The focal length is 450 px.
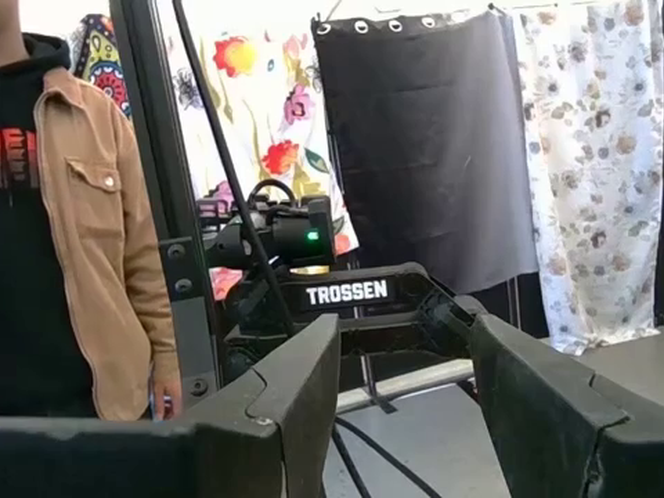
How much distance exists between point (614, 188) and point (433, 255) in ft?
3.74

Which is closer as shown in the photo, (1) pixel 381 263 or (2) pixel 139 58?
(2) pixel 139 58

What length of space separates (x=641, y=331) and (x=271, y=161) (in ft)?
7.92

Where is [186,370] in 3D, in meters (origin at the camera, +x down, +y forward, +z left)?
(0.070, 0.260, 0.084)

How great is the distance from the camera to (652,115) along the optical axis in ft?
7.72

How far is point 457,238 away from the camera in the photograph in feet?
7.55

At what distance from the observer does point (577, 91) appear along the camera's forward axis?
2303 millimetres

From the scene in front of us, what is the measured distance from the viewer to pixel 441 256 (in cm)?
229.9

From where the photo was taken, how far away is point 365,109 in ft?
6.79

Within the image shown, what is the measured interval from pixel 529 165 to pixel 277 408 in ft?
8.36

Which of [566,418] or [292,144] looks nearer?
[566,418]

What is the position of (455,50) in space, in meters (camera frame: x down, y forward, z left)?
(-0.956, 2.133, -0.597)

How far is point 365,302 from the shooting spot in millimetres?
526

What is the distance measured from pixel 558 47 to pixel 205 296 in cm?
256.9

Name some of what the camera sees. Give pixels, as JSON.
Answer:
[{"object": "person", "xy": [2, 208]}]

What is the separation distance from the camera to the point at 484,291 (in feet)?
8.00

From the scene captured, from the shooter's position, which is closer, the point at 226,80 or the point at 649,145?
the point at 226,80

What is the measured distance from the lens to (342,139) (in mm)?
2063
